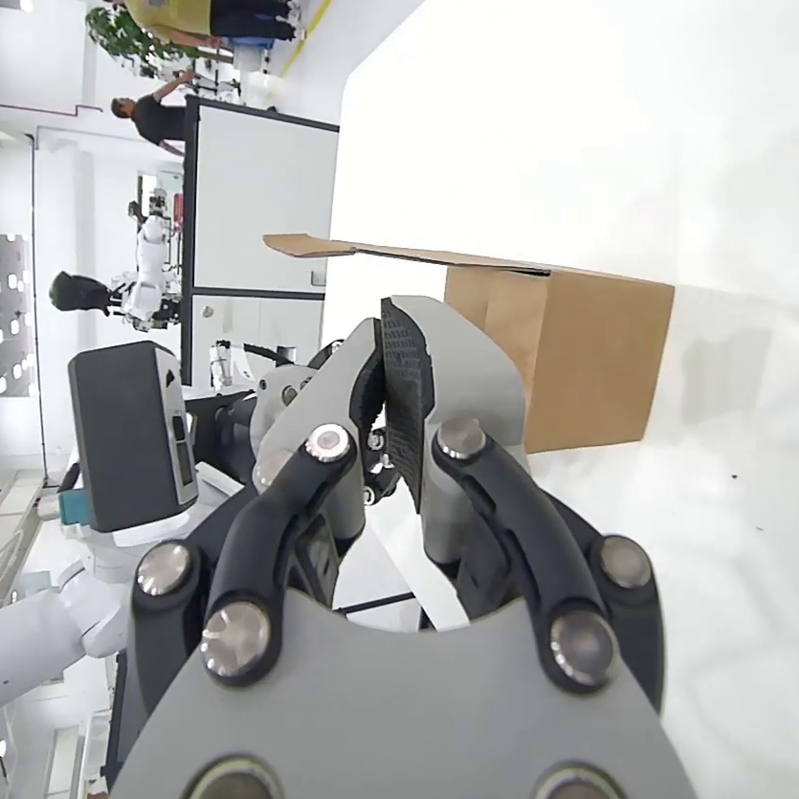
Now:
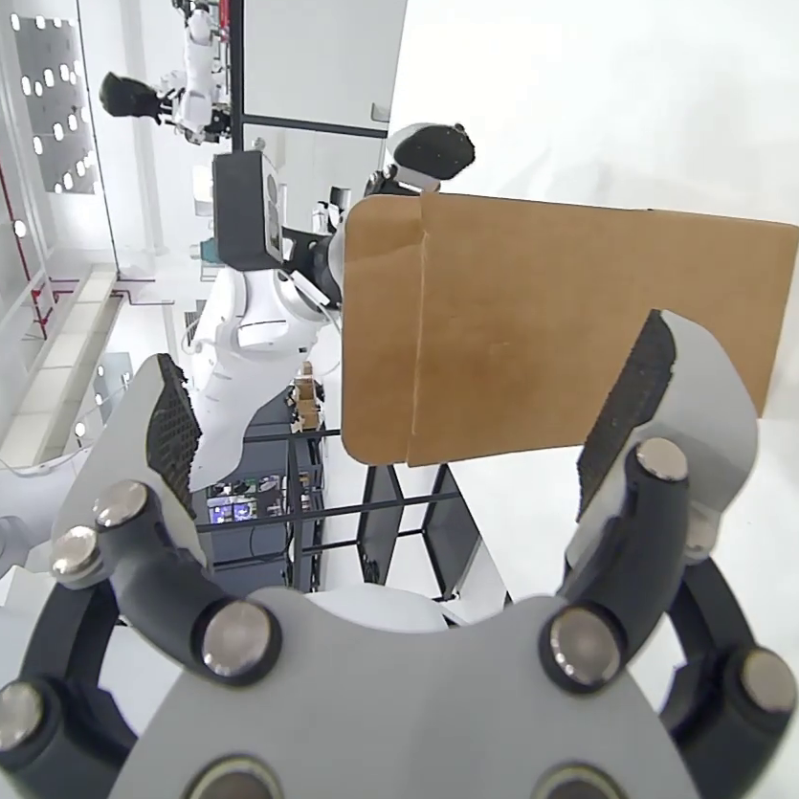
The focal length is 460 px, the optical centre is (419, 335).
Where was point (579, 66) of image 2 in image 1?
[463, 201]
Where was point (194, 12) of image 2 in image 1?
[148, 218]
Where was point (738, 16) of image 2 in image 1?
[553, 144]
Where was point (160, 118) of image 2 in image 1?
[108, 310]
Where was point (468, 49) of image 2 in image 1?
[384, 209]
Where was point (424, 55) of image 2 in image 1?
[351, 221]
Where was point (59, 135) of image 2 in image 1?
out of view
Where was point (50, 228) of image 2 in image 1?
out of view
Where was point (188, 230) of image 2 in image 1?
hidden
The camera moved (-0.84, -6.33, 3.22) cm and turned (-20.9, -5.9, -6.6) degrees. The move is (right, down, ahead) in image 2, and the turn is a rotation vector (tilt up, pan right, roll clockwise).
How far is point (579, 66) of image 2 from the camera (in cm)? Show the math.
In image 1: (463, 201)
Lens distortion: too large to triangulate
Depth ≈ 28.3 cm
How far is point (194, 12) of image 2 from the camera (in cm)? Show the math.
In image 1: (148, 218)
Lens distortion: too large to triangulate
Depth ≈ 166.0 cm
